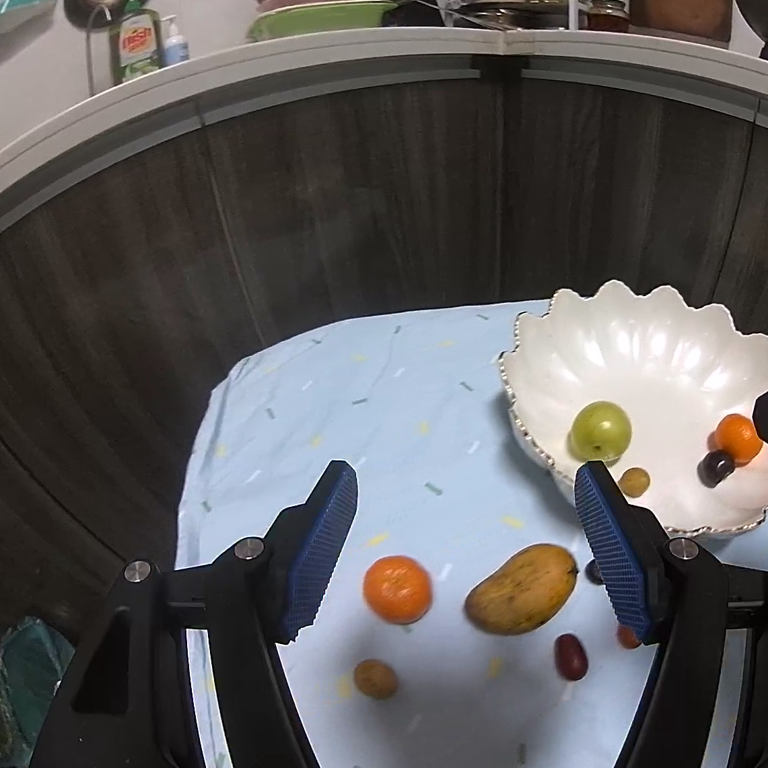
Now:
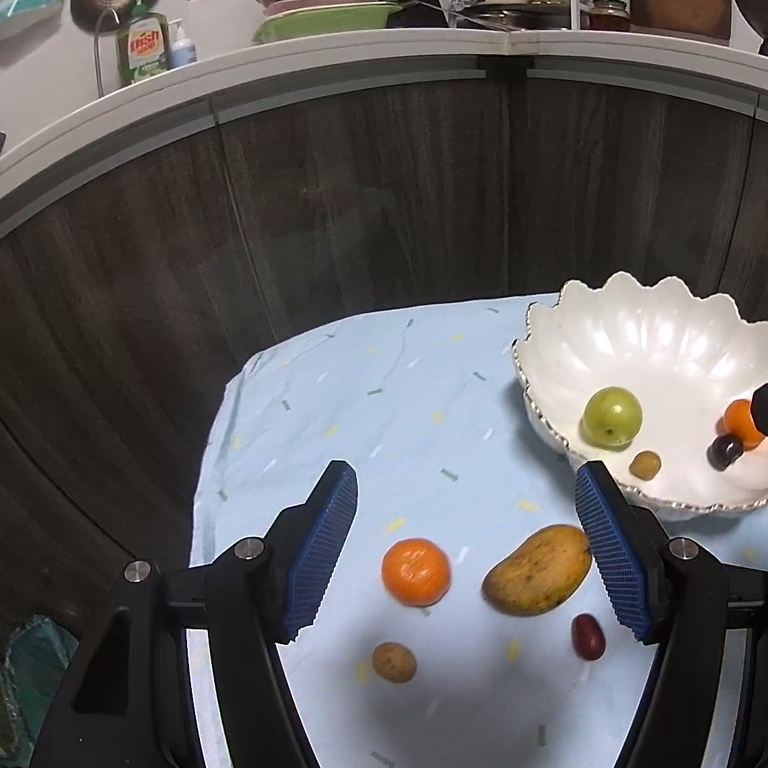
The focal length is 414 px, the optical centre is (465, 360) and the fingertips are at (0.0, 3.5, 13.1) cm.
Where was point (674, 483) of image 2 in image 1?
[663, 499]
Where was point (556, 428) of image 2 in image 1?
[542, 445]
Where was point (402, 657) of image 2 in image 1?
[383, 675]
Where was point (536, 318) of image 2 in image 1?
[525, 328]
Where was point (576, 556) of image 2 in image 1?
[560, 577]
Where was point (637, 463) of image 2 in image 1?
[625, 480]
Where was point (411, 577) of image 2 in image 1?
[392, 596]
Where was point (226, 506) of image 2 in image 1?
[210, 517]
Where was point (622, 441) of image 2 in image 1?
[611, 457]
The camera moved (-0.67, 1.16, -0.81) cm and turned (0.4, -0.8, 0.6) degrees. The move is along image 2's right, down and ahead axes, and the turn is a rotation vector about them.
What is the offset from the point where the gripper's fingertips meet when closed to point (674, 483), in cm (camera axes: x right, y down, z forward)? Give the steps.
Match in image 1: (663, 499)
Lens distortion: too large to triangulate
Depth ≈ 28.9 cm
Right of the camera ≈ 16.6 cm
Down from the camera ≈ 9.8 cm
Offset = (right, down, depth) − fingertips = (16.6, 9.8, 28.9) − (0.0, 3.5, 13.1) = (16.6, 6.3, 15.8) cm
Between the fingers? no
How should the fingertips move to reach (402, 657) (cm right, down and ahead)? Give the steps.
Match in image 1: (383, 675)
Lens distortion: too large to triangulate
Depth ≈ 19.4 cm
Right of the camera ≈ -3.7 cm
Down from the camera ≈ 17.4 cm
Offset = (right, down, depth) − fingertips = (-3.7, 17.4, 19.4) − (0.0, 3.5, 13.1) = (-3.7, 13.9, 6.3) cm
Between the fingers? no
